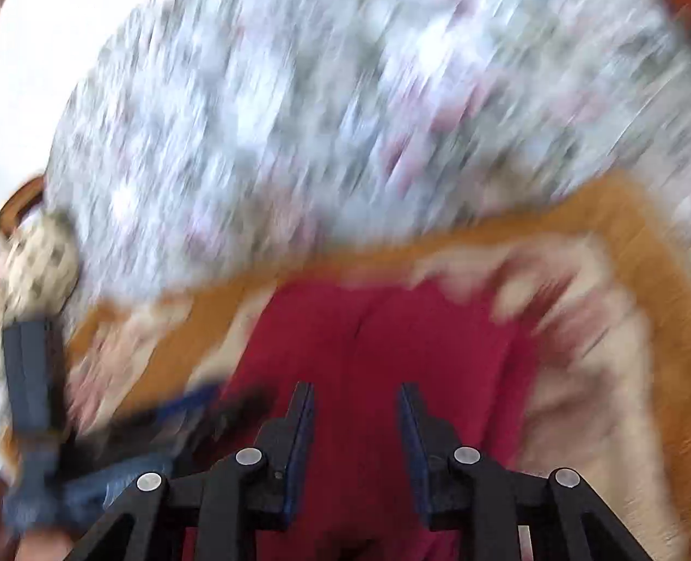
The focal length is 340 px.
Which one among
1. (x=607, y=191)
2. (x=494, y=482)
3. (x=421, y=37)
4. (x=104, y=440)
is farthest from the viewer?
(x=421, y=37)

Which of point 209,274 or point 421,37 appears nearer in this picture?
point 421,37

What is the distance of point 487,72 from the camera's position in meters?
0.26

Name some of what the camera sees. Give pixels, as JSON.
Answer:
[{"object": "patterned cloth", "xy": [17, 291]}]

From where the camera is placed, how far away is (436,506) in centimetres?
6.0

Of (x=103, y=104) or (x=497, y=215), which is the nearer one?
(x=497, y=215)

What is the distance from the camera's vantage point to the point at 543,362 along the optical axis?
16.4 centimetres

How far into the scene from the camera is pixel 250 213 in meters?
0.42

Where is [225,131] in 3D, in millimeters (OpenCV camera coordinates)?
(-165, -208, 412)

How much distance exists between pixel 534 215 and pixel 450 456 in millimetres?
292

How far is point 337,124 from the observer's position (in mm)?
346

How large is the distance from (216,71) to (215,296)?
0.33 m

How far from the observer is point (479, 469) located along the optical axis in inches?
2.55

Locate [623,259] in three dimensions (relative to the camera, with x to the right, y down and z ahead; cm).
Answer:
(18.9, -1.9, 17.2)

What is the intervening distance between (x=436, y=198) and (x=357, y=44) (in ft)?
0.66

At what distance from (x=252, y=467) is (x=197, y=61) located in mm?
531

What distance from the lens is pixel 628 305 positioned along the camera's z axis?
0.15m

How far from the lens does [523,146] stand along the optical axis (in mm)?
268
